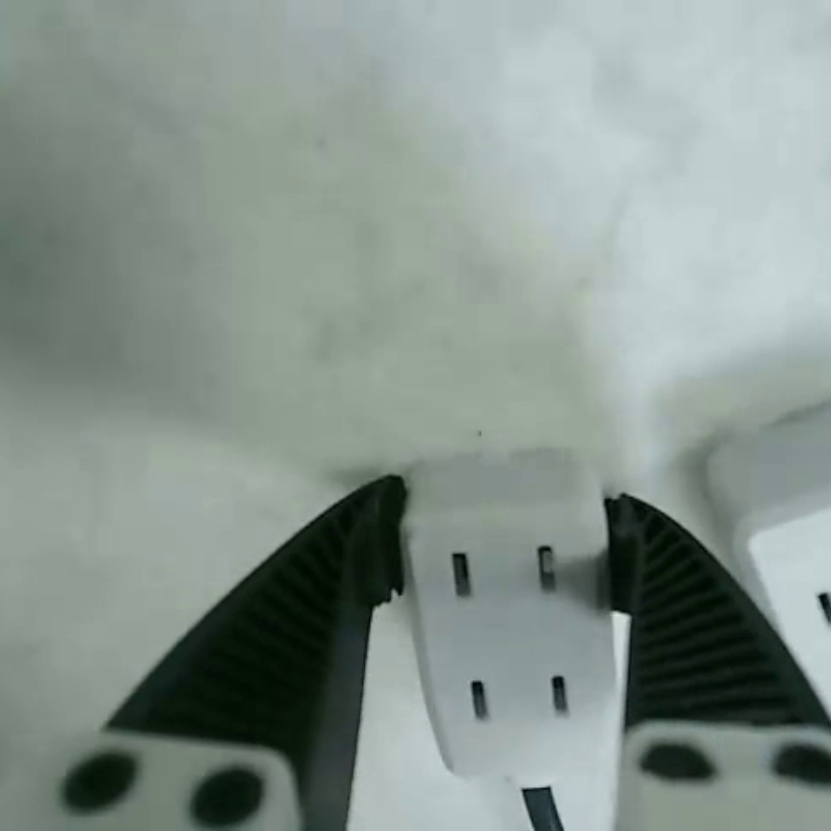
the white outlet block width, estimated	0.031 m
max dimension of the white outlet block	0.056 m
